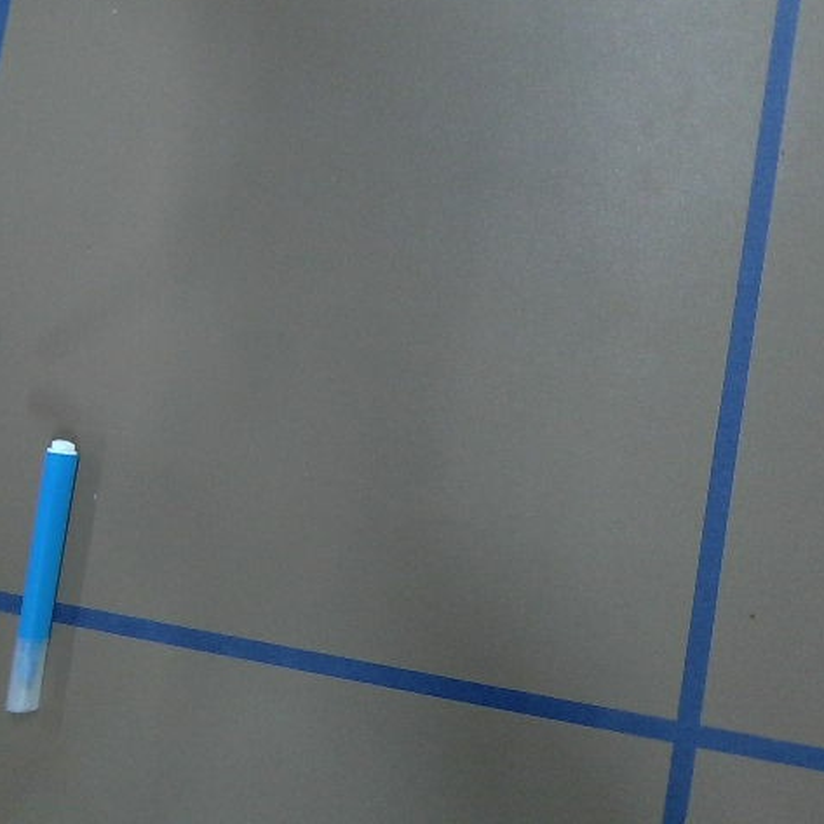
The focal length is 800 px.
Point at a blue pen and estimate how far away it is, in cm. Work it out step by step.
Pixel: (58, 474)
Edge pixels: (21, 711), (64, 441)
Apparent span = √((64 − 21)² + (711 − 441)²) = 273 px
Physical span ≈ 13.5 cm
Distance = focal length × physical span ÷ apparent span = 800 × 13.5 ÷ 273 = 39.6 cm
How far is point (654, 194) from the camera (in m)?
0.383
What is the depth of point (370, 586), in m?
0.387
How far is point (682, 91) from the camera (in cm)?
38.5
